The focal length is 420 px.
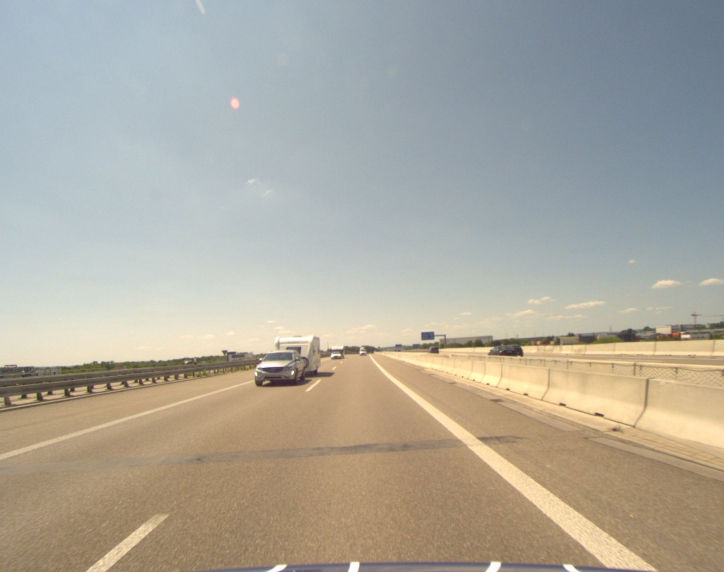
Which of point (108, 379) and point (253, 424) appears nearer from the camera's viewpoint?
point (253, 424)

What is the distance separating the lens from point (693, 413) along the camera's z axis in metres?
5.48

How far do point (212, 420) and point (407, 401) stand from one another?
5962 millimetres

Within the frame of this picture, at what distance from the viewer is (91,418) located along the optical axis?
1076cm

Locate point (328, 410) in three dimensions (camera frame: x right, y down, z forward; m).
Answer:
(-0.91, 3.37, 10.91)

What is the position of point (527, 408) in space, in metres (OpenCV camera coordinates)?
(4.05, 2.99, 9.91)

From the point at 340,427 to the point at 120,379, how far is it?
14691mm

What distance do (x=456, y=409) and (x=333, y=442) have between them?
180 inches

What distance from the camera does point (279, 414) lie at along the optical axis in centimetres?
1055

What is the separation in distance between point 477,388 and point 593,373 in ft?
12.8

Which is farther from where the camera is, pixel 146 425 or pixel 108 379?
pixel 108 379

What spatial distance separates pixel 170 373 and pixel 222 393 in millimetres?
8457

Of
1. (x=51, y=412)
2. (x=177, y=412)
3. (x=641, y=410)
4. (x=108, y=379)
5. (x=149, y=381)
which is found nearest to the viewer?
(x=641, y=410)

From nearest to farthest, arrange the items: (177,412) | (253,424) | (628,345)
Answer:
1. (253,424)
2. (177,412)
3. (628,345)

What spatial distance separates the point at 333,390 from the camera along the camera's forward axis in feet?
53.7

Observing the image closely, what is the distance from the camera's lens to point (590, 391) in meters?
8.11

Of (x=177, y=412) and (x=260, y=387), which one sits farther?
(x=260, y=387)

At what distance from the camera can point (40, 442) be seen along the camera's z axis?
7.74 m

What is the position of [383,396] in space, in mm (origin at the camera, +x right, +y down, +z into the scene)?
(713, 3813, 13935)

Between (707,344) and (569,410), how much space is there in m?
30.3

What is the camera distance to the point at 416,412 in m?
10.2

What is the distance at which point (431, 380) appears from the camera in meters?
19.6

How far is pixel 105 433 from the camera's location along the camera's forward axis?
28.3ft
